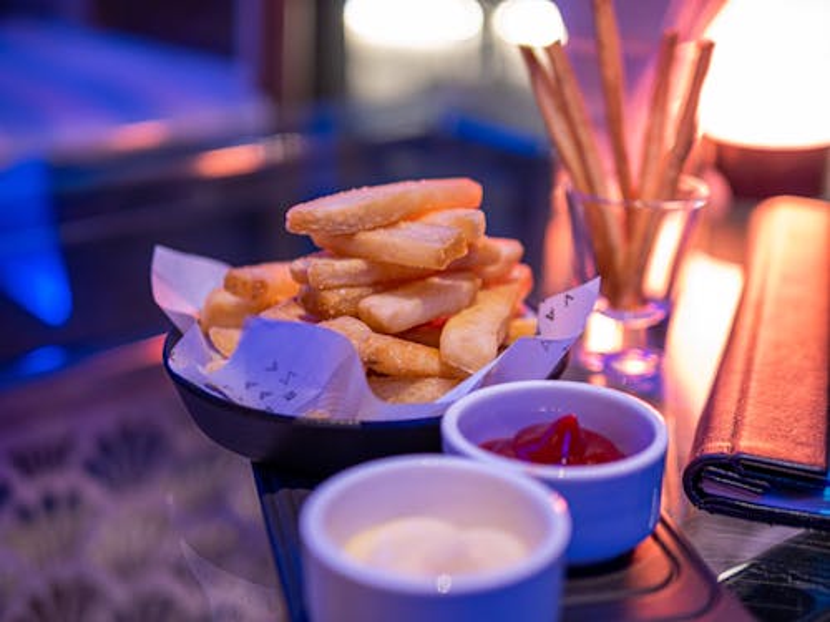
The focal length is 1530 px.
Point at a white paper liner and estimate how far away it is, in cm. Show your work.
Location: (327, 355)
Endpoints: (178, 342), (556, 362)
Span in pixels = sqrt((556 - 178)^2 + (362 - 342)^2) = 379 px
Physical span: about 12.7 cm
Distance from the camera = focal length * physical span / span in pixels = 1530 * 12.7 / 379 = 51.3 cm
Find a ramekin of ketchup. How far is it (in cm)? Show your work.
Location: (571, 455)
Endpoints: (467, 395), (659, 506)
Span in pixels = sqrt((659 - 467)^2 + (506 - 395)^2) = 222 px
Physical span: about 6.9 cm
Distance from the camera = focal length * physical span / span in pixels = 1530 * 6.9 / 222 = 47.6 cm
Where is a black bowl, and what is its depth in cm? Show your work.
Location: (302, 433)
Endpoints: (190, 413), (558, 374)
Span in pixels = sqrt((558 - 190)^2 + (413 - 374)^2) = 370 px
Physical span: about 12.3 cm
Distance from the camera = focal length * physical span / span in pixels = 1530 * 12.3 / 370 = 50.9 cm
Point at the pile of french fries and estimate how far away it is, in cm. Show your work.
Location: (392, 284)
Endpoints: (213, 291), (532, 284)
Span in pixels = sqrt((532 - 213)^2 + (291 - 284)^2) = 319 px
Physical span: about 11.3 cm
Distance from the camera = focal length * physical span / span in pixels = 1530 * 11.3 / 319 = 54.2 cm
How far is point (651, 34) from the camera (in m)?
0.707
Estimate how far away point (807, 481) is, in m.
0.504
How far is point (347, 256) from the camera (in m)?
0.545
